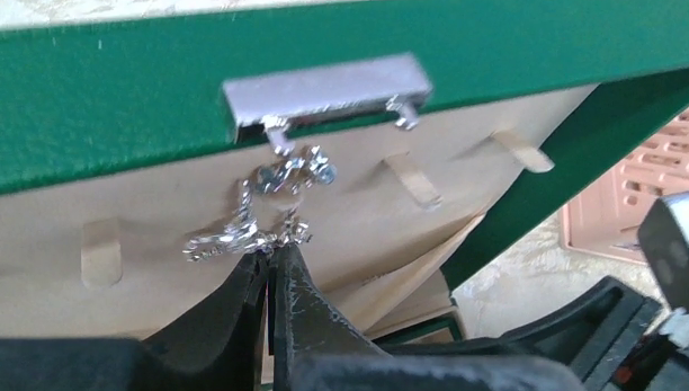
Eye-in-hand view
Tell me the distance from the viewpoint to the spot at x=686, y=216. The estimated depth of the spot at x=686, y=216 from the camera is 17.8 cm.
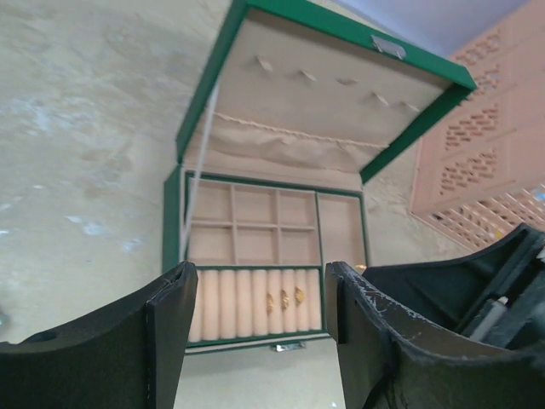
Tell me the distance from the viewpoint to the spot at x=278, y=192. The estimated depth of the spot at x=278, y=192 from the camera is 39.3 cm.
